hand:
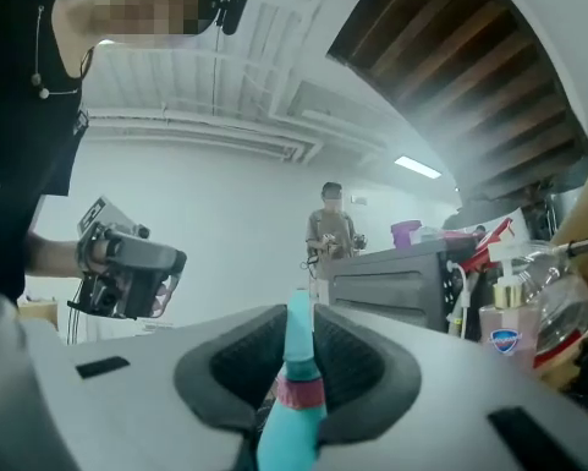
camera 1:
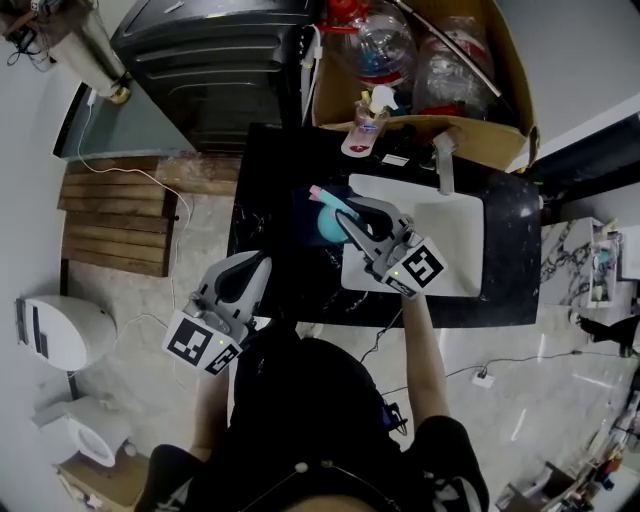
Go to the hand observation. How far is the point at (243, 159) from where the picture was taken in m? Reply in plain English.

Roughly 2.07 meters from the viewpoint.

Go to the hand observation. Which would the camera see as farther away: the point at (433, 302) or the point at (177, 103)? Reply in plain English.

The point at (177, 103) is further away.

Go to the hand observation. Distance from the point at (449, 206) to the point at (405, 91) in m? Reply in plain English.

Just about 3.30 meters.

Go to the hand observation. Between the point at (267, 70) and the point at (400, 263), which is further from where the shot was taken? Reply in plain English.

My answer is the point at (267, 70).

